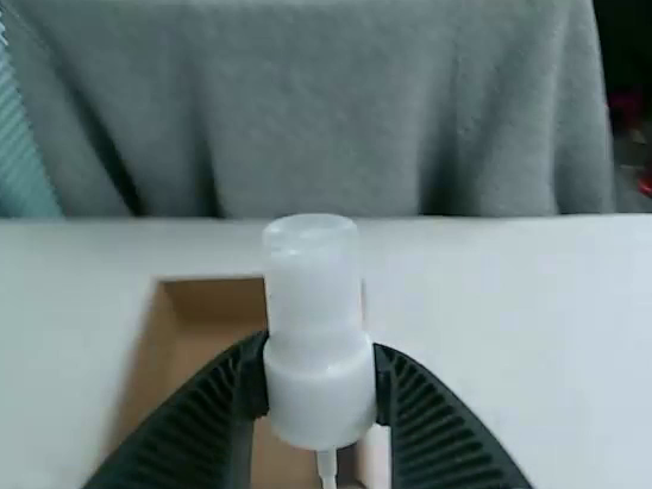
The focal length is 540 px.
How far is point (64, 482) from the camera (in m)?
0.36
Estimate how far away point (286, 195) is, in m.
0.52
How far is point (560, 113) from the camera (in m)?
0.49
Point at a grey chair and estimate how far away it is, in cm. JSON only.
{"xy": [306, 95], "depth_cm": 45.4}
